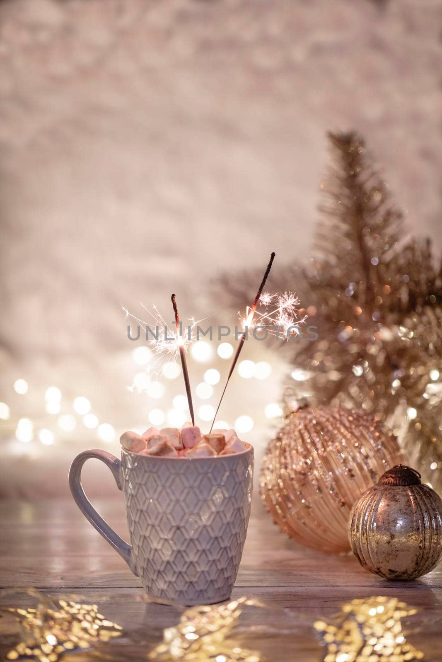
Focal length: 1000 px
**how far the sparkler wire stick seen at [245, 332] from the white ceramic mug seen at [177, 521]**
approximately 145 millimetres

**Let me know the depth of the glitter striped ornament seen at [324, 471].**
approximately 707 millimetres

**From this vantage point, how far off is the white ceramic mug seen at [177, 521]?**
approximately 615 millimetres

**Let me know how far beyond the sparkler wire stick seen at [245, 332] point [60, 325] sits along the viewing direction.**
approximately 251 millimetres

